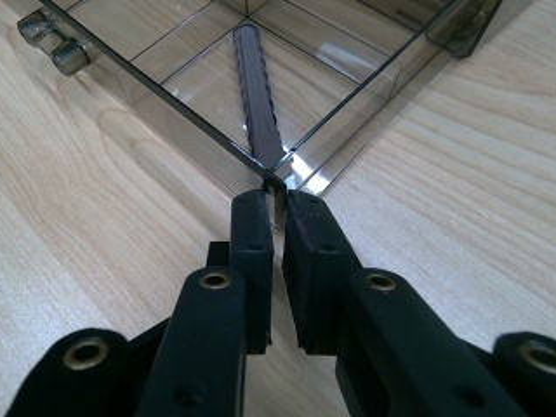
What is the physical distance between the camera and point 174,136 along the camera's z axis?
0.439 feet

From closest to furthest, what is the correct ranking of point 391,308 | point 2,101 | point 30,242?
point 391,308
point 30,242
point 2,101

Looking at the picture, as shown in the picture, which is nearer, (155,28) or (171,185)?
(171,185)

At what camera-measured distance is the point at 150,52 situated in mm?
157

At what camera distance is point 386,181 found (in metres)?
0.132

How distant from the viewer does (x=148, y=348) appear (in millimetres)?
61

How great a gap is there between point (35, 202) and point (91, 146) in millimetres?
28

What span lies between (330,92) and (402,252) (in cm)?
6.7

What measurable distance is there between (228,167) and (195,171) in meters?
0.028

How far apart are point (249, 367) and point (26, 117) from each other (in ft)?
0.419

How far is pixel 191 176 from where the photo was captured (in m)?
0.131

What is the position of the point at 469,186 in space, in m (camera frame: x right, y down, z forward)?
(0.064, -0.007, 0.132)

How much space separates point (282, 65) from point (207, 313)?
0.122 metres

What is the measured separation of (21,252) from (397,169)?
0.129 m

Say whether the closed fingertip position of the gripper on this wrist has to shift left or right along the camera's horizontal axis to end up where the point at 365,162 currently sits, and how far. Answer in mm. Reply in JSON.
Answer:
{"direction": "right", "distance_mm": 32}

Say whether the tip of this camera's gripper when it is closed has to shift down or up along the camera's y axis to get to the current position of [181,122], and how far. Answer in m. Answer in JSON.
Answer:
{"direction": "up", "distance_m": 0.033}

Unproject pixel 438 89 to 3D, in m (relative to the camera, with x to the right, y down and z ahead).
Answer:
(0.061, -0.046, 0.151)

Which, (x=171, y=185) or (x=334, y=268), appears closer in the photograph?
(x=334, y=268)

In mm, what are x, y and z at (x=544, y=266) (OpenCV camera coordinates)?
(79, 17, 120)

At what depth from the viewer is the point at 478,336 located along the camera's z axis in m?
0.110

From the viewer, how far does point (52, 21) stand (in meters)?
0.137

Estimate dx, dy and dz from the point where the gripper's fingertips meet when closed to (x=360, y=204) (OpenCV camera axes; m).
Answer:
(0.028, -0.008, 0.015)

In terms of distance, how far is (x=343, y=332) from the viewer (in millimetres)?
77

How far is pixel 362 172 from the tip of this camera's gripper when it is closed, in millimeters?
41

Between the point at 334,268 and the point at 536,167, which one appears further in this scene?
the point at 536,167

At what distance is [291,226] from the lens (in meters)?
0.089

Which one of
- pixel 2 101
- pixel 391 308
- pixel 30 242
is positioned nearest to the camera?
pixel 391 308
